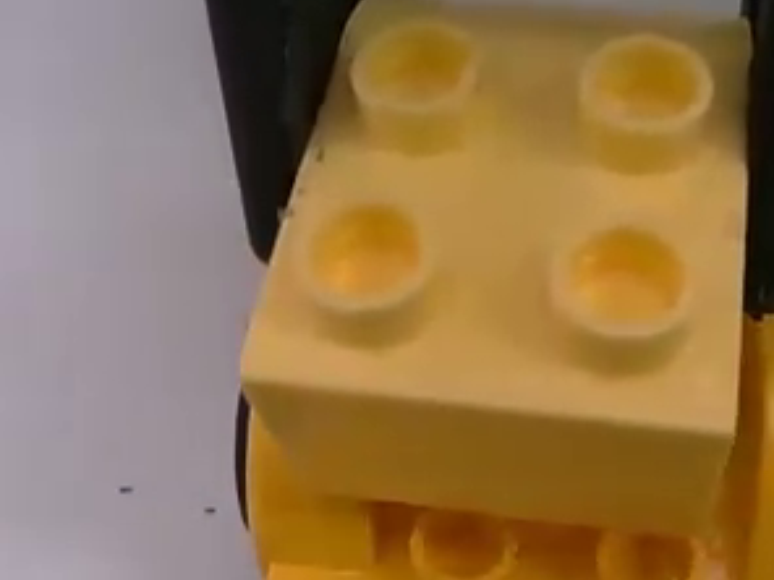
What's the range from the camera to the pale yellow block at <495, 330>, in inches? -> Around 2.6 in.
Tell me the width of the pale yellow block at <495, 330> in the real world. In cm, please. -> Around 3.2 cm.
